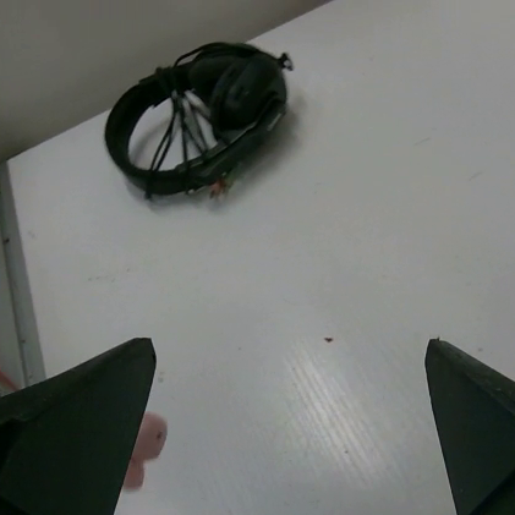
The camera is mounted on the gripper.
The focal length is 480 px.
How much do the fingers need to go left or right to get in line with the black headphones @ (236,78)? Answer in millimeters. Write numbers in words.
left by fifty-eight millimetres
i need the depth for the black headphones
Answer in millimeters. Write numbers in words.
four hundred twenty-six millimetres
